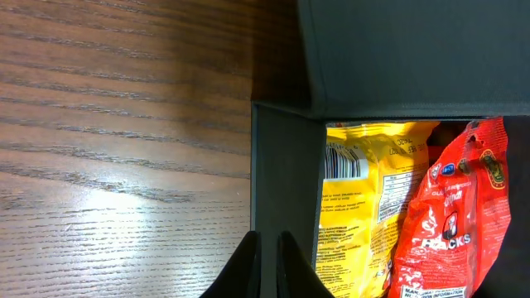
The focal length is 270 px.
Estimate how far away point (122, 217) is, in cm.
15.5
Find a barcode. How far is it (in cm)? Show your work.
Location: (344, 161)
Opposite edges: (346, 146), (346, 178)
Apparent size = 178 - 146 = 32 px
Physical size ≈ 1.7 cm
Depth = focal length · physical size / apparent size = 270 · 1.7 / 32 = 14.3 cm
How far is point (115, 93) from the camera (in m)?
0.140
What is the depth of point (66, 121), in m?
0.136
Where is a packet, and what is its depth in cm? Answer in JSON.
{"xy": [376, 162], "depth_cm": 14.8}
